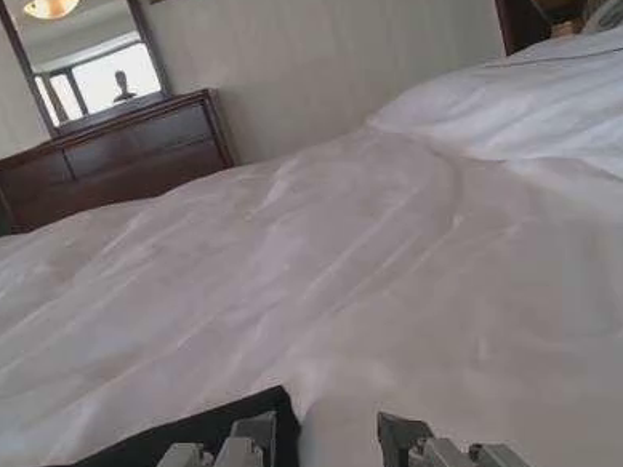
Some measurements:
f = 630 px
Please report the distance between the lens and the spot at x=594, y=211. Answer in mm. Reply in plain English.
Looking through the camera, the spot at x=594, y=211 is about 456 millimeters away.
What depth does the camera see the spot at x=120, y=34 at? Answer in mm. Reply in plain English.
The spot at x=120, y=34 appears at a camera distance of 3377 millimeters.
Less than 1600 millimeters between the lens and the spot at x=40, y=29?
no
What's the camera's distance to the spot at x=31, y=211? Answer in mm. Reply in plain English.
In this image, the depth of the spot at x=31, y=211 is roughly 3086 millimeters.
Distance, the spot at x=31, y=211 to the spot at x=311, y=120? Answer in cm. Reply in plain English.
From the spot at x=31, y=211 to the spot at x=311, y=120 it is 155.0 centimeters.
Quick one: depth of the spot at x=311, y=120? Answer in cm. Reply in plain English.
The range from the camera to the spot at x=311, y=120 is 355.7 centimeters.
